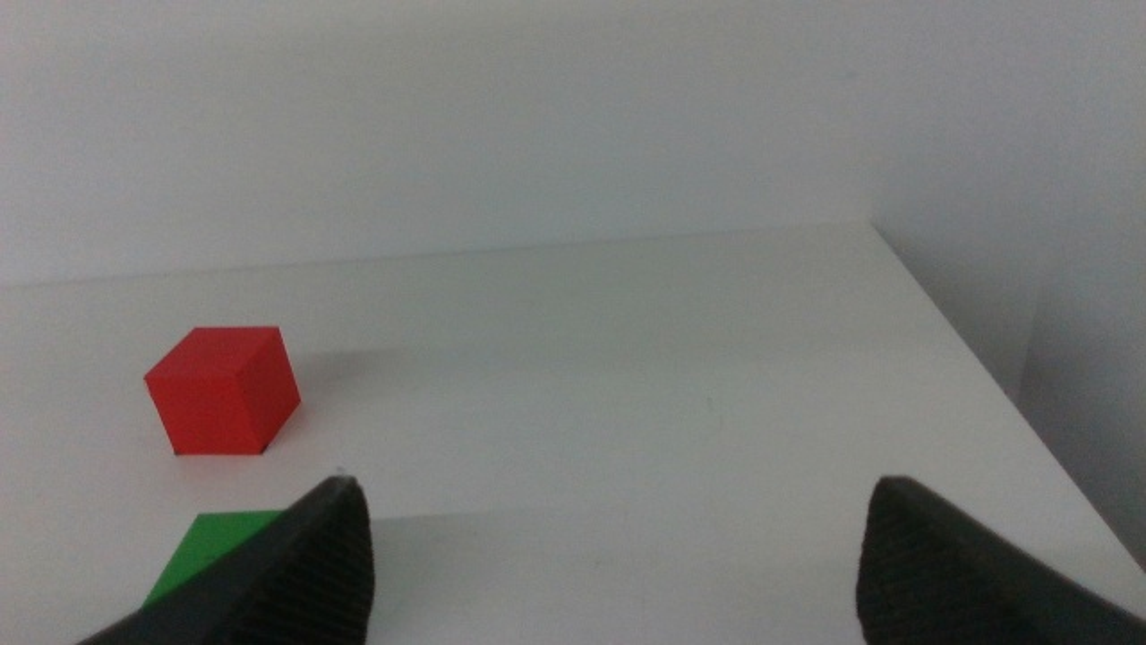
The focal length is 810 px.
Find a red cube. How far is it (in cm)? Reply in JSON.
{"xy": [221, 382], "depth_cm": 40.2}
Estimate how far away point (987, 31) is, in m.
0.56
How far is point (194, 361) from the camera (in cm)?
41.6
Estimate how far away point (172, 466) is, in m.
0.42
